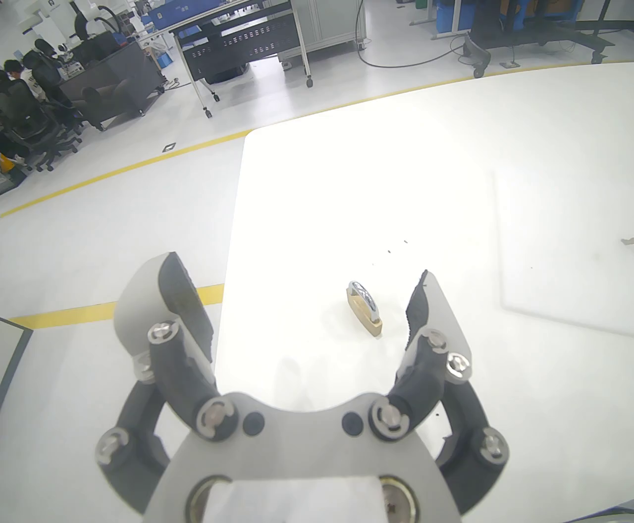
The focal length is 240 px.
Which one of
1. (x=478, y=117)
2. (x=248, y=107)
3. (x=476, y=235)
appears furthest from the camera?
(x=248, y=107)

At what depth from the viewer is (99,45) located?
8.604 feet

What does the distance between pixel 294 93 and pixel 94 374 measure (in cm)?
257.2

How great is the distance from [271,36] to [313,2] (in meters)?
0.57

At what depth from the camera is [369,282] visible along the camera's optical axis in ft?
0.83

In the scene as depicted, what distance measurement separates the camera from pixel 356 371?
8.32 inches

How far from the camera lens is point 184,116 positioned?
259.5cm

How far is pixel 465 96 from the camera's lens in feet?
1.33

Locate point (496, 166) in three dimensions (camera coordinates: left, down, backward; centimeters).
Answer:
(-25.1, -12.7, -30.3)

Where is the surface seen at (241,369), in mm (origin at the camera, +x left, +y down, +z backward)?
(66, 107, -233)

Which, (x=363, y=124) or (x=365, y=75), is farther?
(x=365, y=75)

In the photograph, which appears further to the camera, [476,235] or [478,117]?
[478,117]

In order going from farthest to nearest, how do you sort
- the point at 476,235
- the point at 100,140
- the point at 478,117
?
the point at 100,140, the point at 478,117, the point at 476,235

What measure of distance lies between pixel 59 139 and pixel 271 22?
331.1 centimetres

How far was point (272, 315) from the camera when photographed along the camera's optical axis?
0.26 metres

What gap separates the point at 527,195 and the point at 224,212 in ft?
4.94

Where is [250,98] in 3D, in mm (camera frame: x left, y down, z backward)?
(587, -1679, -2388)

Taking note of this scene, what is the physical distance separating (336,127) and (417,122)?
5.46 inches

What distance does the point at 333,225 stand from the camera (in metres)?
0.31

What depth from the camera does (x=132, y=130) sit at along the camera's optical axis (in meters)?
2.78

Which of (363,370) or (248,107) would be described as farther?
(248,107)

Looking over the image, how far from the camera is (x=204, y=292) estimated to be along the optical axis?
1194mm

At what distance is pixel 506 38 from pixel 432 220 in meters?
2.63
